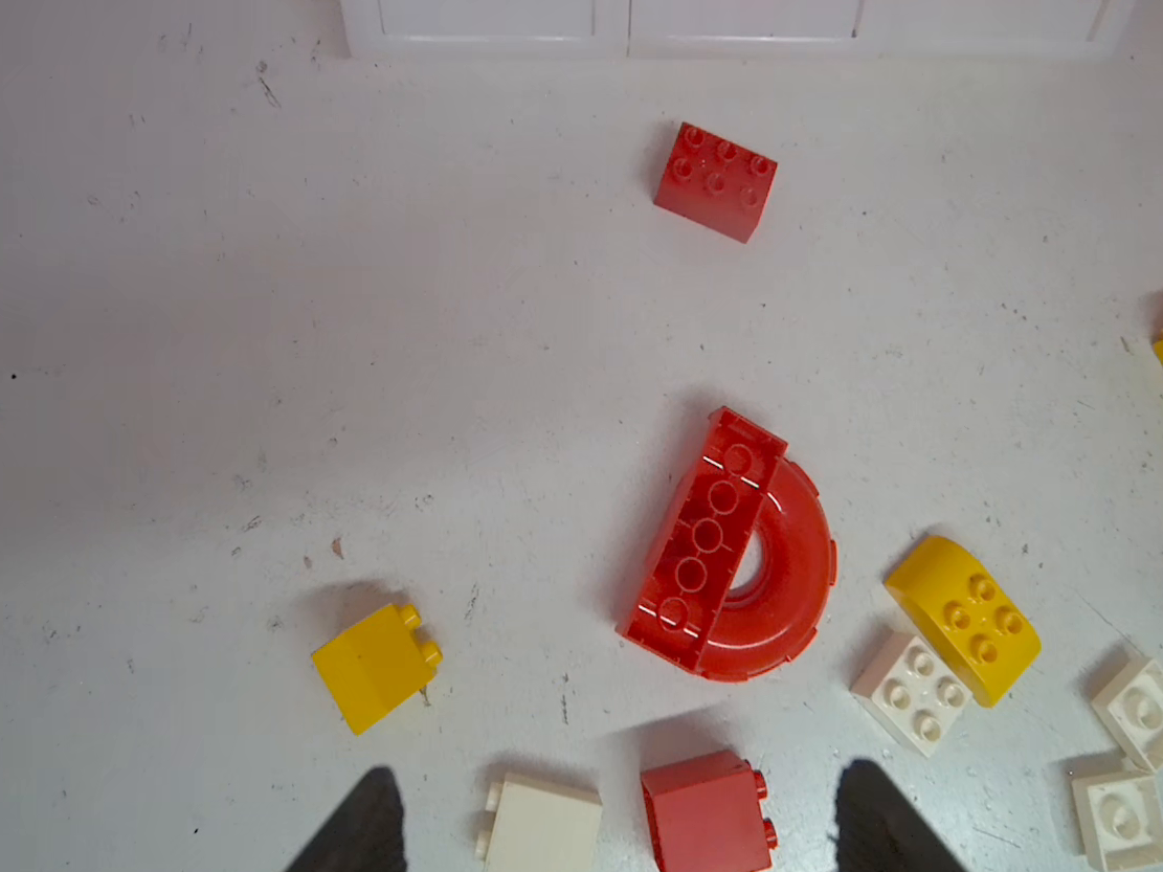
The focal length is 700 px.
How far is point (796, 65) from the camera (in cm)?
35.4
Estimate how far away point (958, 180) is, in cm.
35.1
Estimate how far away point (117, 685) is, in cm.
26.6
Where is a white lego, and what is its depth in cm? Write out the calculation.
Position in the image: (539, 841)
Opposite edges: (490, 824), (594, 847)
Span in the image = √((594 - 490)² + (847 - 824)²) = 107 px
True span ≈ 3.9 cm
Distance from the camera = focal length × true span / span in the image = 700 × 3.9 / 107 = 25.5 cm
